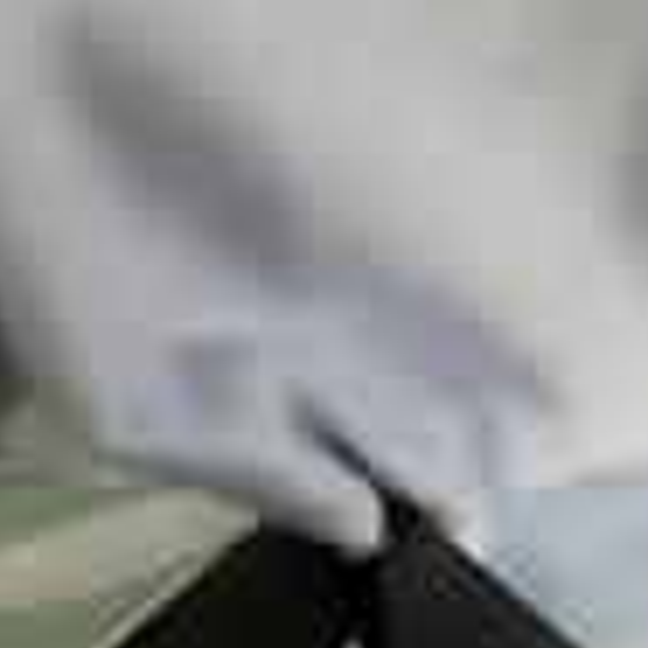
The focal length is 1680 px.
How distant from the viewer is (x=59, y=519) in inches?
6.34

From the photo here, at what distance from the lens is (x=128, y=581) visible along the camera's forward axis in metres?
0.173

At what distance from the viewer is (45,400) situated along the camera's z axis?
0.149m

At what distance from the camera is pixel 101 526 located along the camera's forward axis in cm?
16.5

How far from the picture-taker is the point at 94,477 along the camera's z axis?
159 millimetres

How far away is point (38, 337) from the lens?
14.4 cm

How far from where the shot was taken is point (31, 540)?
0.161m
